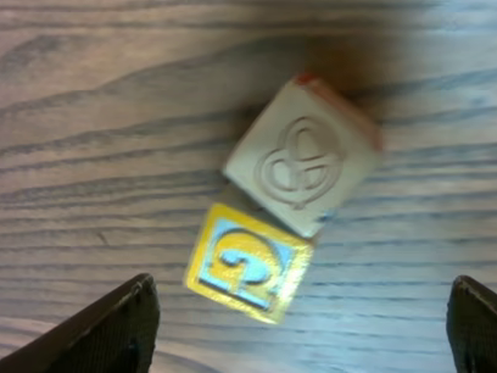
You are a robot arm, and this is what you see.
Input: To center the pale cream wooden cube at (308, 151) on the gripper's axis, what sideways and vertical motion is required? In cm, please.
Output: You'd move 0.2 cm to the right and 3.1 cm up.
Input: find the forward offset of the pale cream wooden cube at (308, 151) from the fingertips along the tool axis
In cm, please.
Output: About 1.5 cm, forward only.
